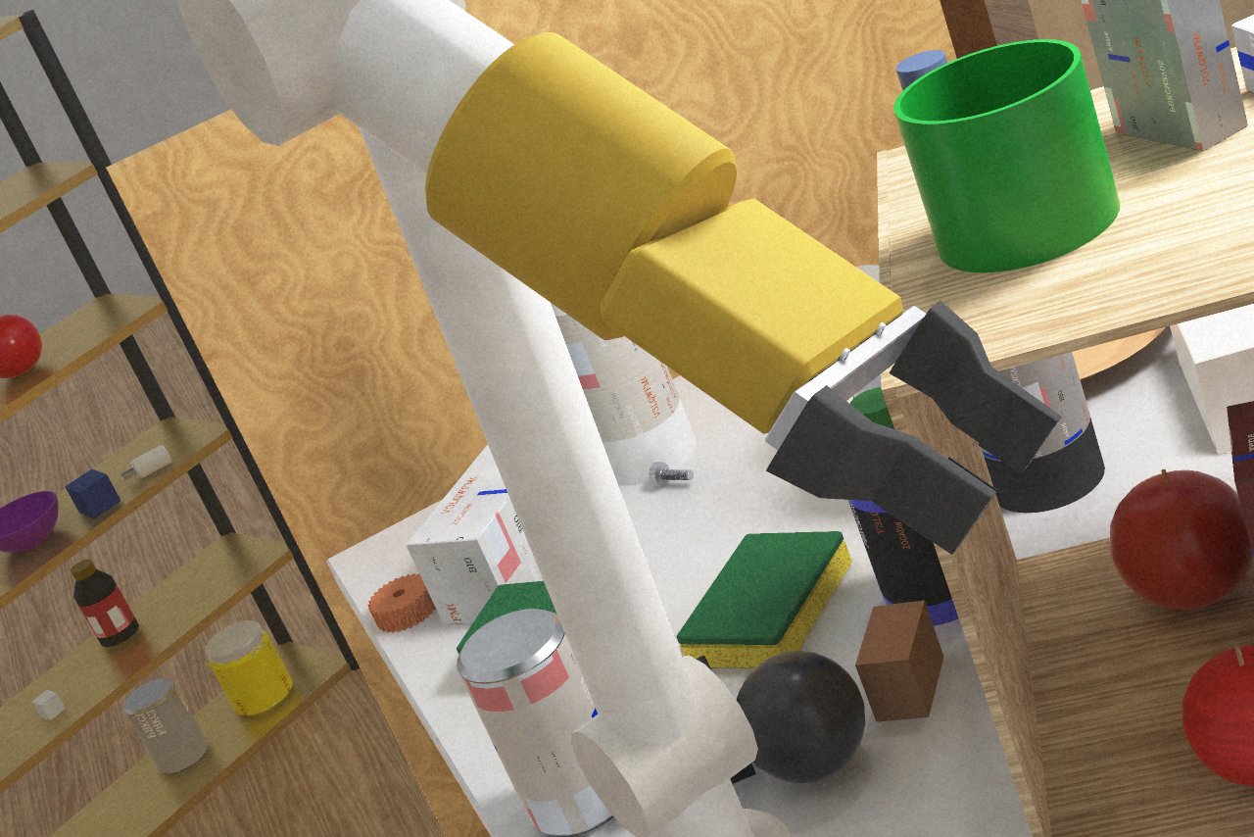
Operator: Is the can seen at (534, 715) less than 66 cm out from the lens? Write 1 for yes and 0 for no.
Robot: 0
Operator: Tell me which of the spot at pixel (597, 660) and the spot at pixel (776, 802) is more distant from the lens.
Robot: The spot at pixel (776, 802).
Operator: Estimate how far from the lens the ball seen at (802, 715) is.
Robot: About 106.2 cm.
Operator: Give me the direct distance from the bolt seen at (666, 474) to the ball seen at (802, 715).
Robot: About 42.1 cm.
Operator: Estimate how far from the lens the mug seen at (1008, 157) is.
Robot: About 87.9 cm.
Operator: Please report how much more distance separates the camera from the spot at pixel (155, 508) than from the bolt seen at (666, 474).
Robot: About 201.4 cm.
Operator: What's the depth to the spot at pixel (399, 626)?
Robot: About 142.1 cm.
Operator: Give an estimate of the distance between the spot at pixel (155, 508) and the spot at pixel (776, 802).
Robot: About 254.8 cm.
